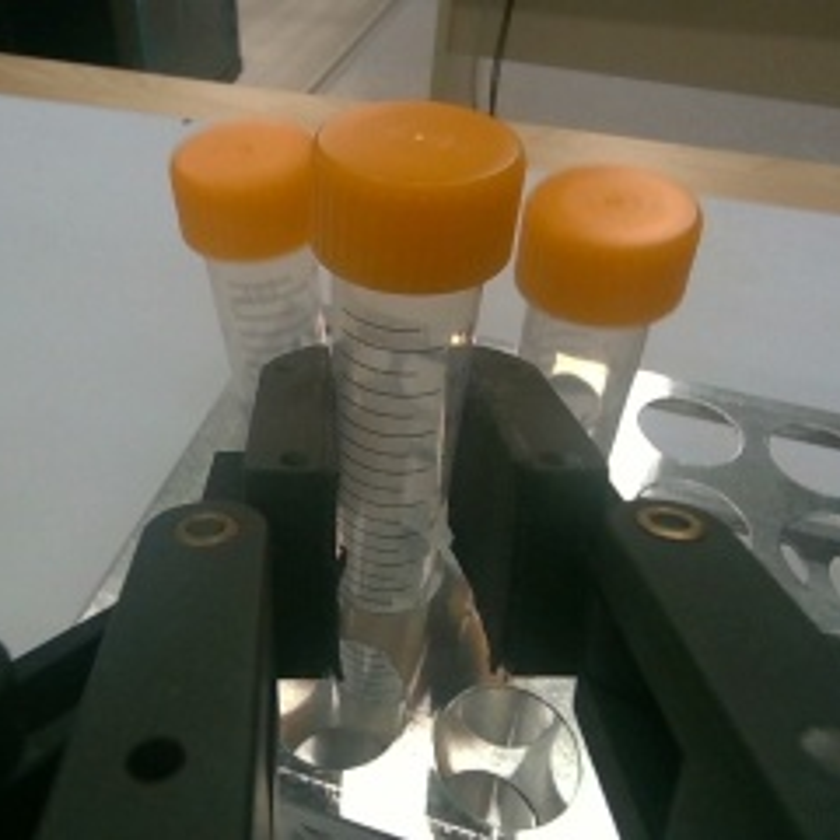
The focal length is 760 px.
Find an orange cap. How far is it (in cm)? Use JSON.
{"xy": [418, 162], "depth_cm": 6.1}
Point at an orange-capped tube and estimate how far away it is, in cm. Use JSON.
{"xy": [239, 166], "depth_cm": 10.0}
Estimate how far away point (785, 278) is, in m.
0.31
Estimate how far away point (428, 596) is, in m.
0.10
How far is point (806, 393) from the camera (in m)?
0.26
